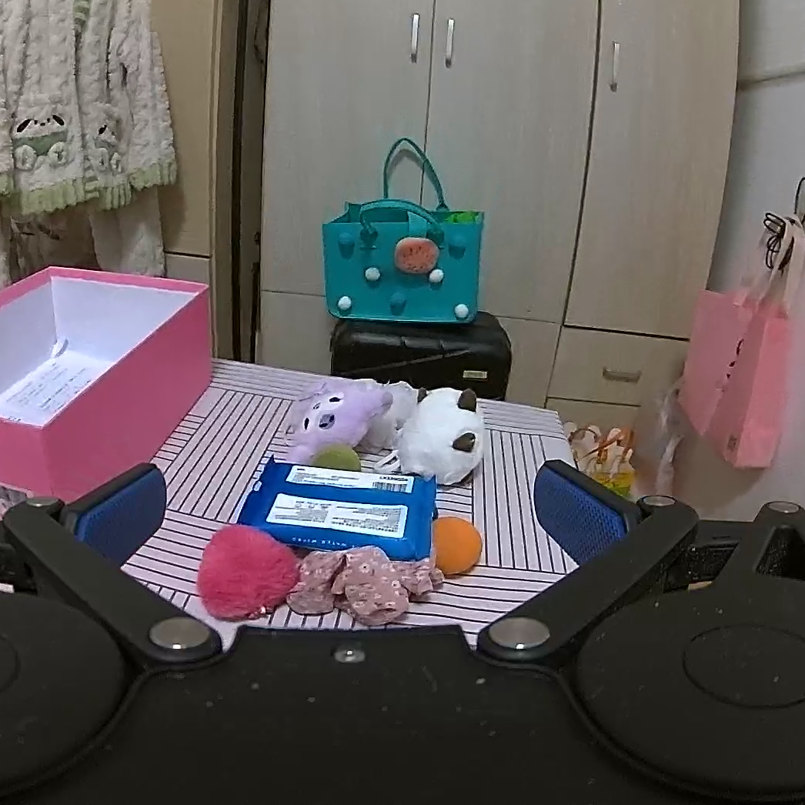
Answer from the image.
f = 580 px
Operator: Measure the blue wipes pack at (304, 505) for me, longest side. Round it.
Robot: 0.13 metres
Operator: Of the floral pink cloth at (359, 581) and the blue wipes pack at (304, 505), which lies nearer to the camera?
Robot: the floral pink cloth
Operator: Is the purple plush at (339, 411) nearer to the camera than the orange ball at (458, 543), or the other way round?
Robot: the orange ball
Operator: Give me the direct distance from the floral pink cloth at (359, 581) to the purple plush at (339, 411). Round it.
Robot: 0.19 metres
